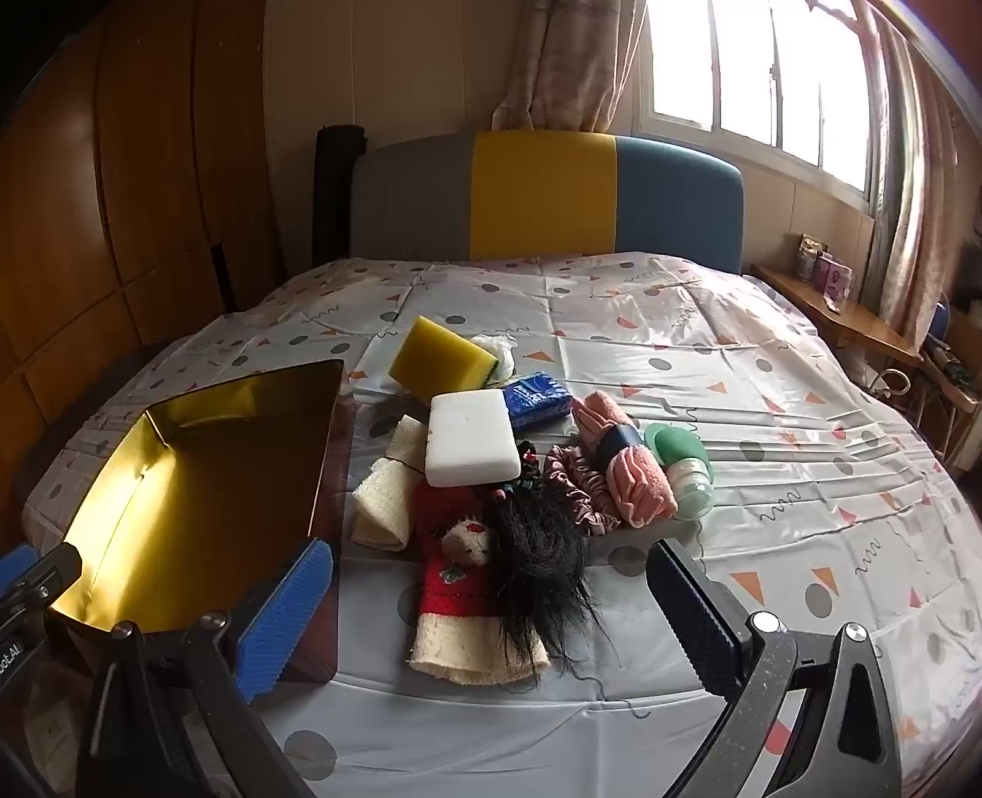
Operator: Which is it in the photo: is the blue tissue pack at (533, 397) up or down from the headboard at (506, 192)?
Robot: down
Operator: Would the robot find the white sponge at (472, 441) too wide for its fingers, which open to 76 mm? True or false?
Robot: false
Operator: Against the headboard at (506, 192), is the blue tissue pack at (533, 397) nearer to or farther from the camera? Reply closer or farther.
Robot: closer
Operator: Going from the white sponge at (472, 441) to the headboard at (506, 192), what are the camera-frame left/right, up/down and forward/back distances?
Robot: 58 mm right, then 617 mm up, then 596 mm forward
